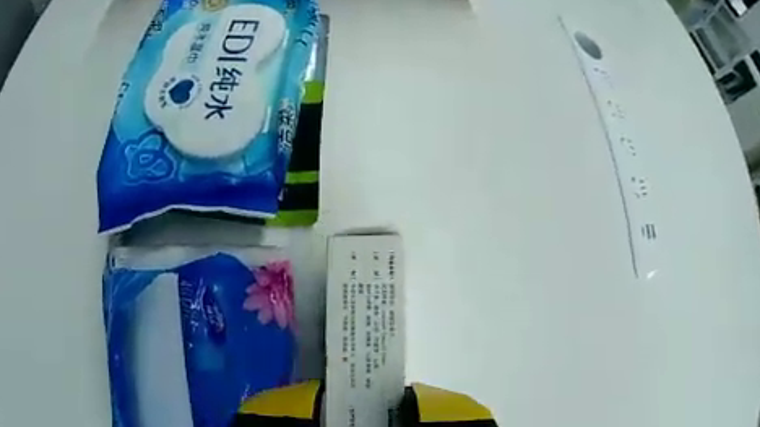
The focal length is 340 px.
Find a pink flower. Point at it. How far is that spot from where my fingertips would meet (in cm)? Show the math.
Where the fingertips would meet: at (392, 364), depth: about 12.8 cm
Pink flower: at (270, 294), depth: about 13.1 cm
Ahead = object depth - fingertip depth = 13.1 - 12.8 = 0.3 cm
Right of the fingertips: about -4.8 cm
Down from the fingertips: about -2.7 cm
Total distance = sqrt(ahead^2 + right^2 + down^2) = sqrt(0.3^2 + (-4.8)^2 + (-2.7)^2) = 5.5 cm
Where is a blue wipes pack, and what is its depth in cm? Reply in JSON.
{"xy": [208, 99], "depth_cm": 15.5}
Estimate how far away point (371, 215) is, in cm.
19.1
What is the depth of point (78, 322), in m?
0.14
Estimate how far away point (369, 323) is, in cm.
11.7
